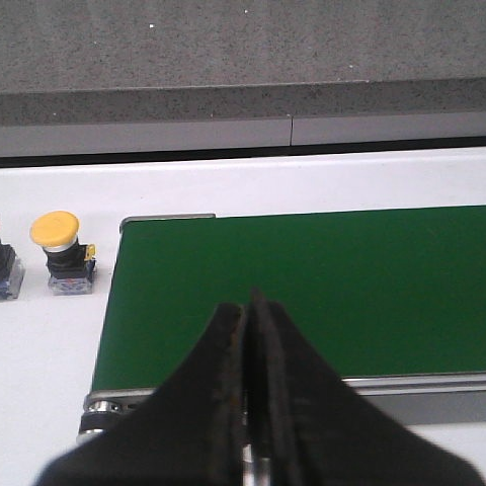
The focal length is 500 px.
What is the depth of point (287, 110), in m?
0.54
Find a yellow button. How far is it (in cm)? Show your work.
Location: (56, 228)
Edge pixels: (30, 228), (77, 228)
Apparent size = 77 - 30 = 47 px
Real size ≈ 3.6 cm
Distance = focal length · real size / apparent size = 500 · 3.6 / 47 = 38.3 cm
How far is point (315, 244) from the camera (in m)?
0.39
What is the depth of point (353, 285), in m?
0.36
